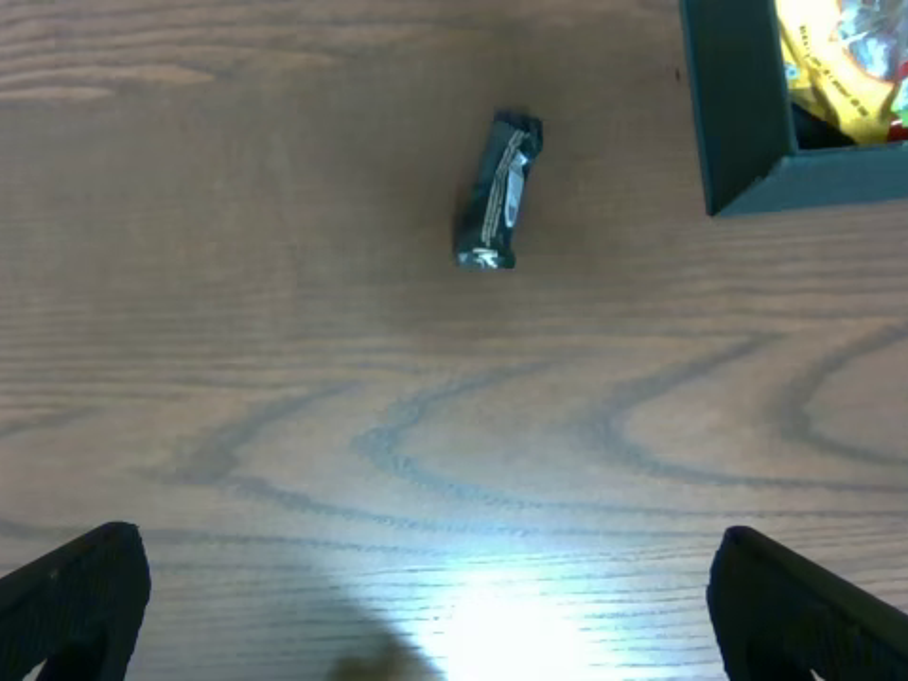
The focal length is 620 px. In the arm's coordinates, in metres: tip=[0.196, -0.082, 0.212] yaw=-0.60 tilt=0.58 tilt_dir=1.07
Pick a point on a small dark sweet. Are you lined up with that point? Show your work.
Small dark sweet: at (517, 131)
Going straight down, the gripper lands at: (448, 457)
Offset right in the picture ≈ 0.034 m
Offset up in the picture ≈ 0.163 m
Picture right, in the arm's axes = (cos(yaw), sin(yaw)) = (cos(-0.60), sin(-0.60)) = (0.825, -0.565)
Picture up, in the arm's axes = (-sin(yaw), cos(yaw)) = (0.565, 0.825)
Move = offset right × picture right + offset up × picture up = 0.034 × (0.825, -0.565) + 0.163 × (0.565, 0.825) = (0.120, 0.115) m
Goal = tip + move = (0.196, -0.082) + (0.120, 0.115) = (0.316, 0.033) m
Length of the move = √(0.120² + 0.115²) = 0.166 m
Lined up (within 0.02 m)? 0.166 ≥ 0.02, so no
